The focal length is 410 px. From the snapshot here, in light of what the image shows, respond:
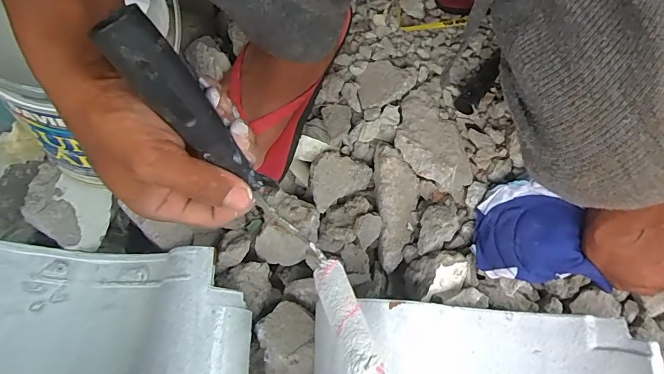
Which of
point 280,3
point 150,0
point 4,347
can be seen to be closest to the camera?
point 280,3

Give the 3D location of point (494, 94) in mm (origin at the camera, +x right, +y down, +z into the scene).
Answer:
(191, -109, 482)

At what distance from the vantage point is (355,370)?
31.5cm

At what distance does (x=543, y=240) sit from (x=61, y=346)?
538mm

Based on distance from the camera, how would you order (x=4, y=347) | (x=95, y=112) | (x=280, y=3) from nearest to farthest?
(x=95, y=112)
(x=280, y=3)
(x=4, y=347)

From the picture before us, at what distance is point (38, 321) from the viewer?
1.530 ft

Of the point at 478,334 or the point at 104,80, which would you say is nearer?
the point at 104,80

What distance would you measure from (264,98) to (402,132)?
0.544 feet

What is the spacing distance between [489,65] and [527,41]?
9.35 inches

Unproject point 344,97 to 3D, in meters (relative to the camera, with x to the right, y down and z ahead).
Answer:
(0.017, -0.115, 0.532)

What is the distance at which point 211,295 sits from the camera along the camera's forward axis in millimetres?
437

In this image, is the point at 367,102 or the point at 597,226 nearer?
the point at 597,226

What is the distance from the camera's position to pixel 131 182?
23.4 cm

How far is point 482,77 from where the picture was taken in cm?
48.0

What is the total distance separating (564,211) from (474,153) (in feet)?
0.370

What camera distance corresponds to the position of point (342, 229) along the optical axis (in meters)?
0.471

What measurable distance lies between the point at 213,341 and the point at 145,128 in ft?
0.921

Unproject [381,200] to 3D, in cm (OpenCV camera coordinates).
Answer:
(5.7, 1.6, 47.4)

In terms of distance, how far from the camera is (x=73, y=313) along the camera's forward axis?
1.576 ft

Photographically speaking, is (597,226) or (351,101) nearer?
(597,226)

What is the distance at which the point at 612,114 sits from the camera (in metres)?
0.247

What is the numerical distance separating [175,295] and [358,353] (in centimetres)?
22.3

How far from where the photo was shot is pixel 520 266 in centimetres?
43.0
